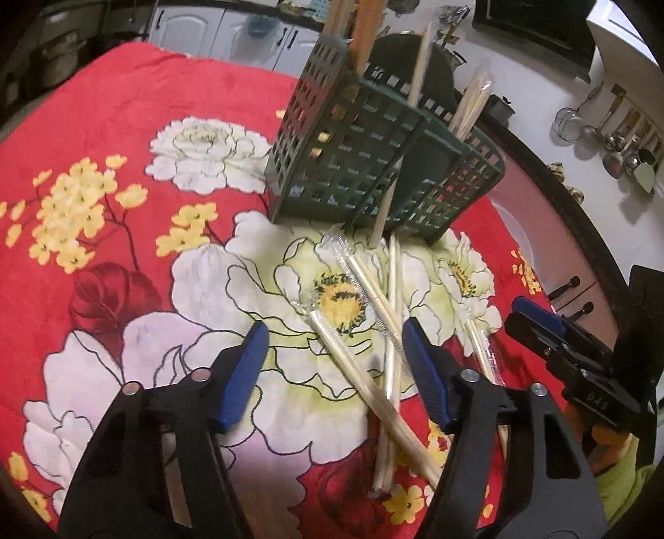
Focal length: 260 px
Q: Locate the green holder with one point.
A: (374, 166)
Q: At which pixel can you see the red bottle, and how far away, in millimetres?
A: No red bottle in view, so I can't say.
Q: Work out how far pixel (520, 363) is from the camera's viewpoint. Reply in plain English.
A: Maybe 210 mm.
Q: Camera-to-pixel (387, 268) range? Reply in plain English.
A: It's 193 mm away.
